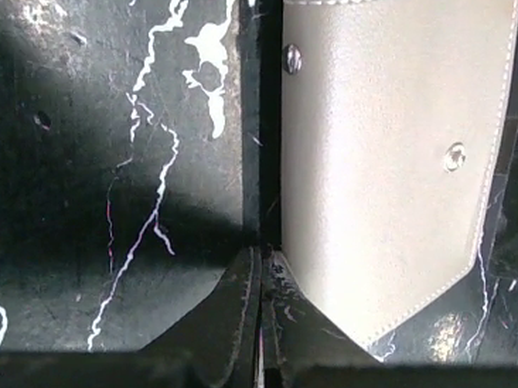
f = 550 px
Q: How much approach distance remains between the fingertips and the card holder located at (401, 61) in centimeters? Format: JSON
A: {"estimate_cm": 2.9}
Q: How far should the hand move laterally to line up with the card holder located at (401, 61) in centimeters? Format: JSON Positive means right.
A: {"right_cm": 3.5}
